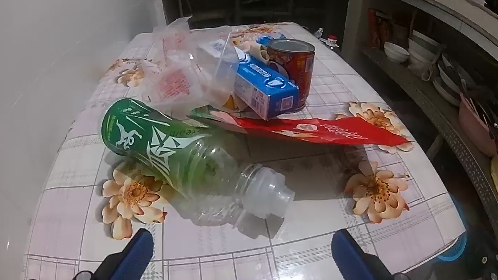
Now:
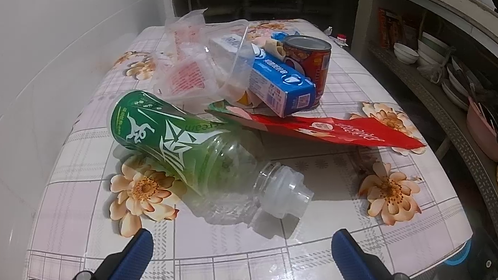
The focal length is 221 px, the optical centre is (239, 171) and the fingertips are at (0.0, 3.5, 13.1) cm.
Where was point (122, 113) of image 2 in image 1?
[111, 120]
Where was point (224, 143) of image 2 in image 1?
[206, 147]
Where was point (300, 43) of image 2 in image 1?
[284, 46]
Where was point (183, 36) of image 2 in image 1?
[169, 44]
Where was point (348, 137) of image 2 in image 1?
[330, 137]
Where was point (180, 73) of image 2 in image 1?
[167, 80]
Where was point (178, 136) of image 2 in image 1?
[163, 141]
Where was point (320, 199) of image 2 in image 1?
[304, 199]
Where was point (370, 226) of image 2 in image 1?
[355, 224]
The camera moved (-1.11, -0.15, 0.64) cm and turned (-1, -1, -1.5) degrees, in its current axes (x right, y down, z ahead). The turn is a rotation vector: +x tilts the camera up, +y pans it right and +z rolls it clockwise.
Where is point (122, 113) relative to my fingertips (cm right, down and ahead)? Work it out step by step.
Same point in image 1: (111, 120)
Lens distortion: too large to triangulate
Depth ≈ 20.4 cm
Right of the camera ≈ -12.3 cm
Down from the camera ≈ -6.1 cm
Offset = (right, down, depth) - fingertips = (-12.3, -6.1, 20.4) - (0.0, 3.5, 13.1) = (-12.3, -9.6, 7.3) cm
Between the fingers? no
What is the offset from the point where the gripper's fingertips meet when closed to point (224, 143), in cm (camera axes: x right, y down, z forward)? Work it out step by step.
Same point in image 1: (206, 147)
Lens distortion: small
Corrected for the turn = (206, 147) rotated by (1, 1, 1.5) degrees = (211, 142)
Shift in x = 211 - 224 = -13 px
Pixels from centre = 211 - 239 = -28 px
Depth = (focal length * move right - pixels from centre * move ahead) / shift = (221 * (-1.11) - (-28) * 0.64) / (-13) = (-245.31 - (-17.92)) / (-13) = -227.39 / (-13) = 17.5 cm
Right of the camera = (x - centre x) * depth / focal length = (224 - 239) * 17.5 / 221 = -1.2 cm
Down from the camera = (y - centre y) * depth / focal length = (143 - 171) * 17.5 / 221 = -2.2 cm
Offset = (right, down, depth) - fingertips = (-1.2, -2.2, 17.5) - (0.0, 3.5, 13.1) = (-1.2, -5.7, 4.4) cm
Between the fingers? no
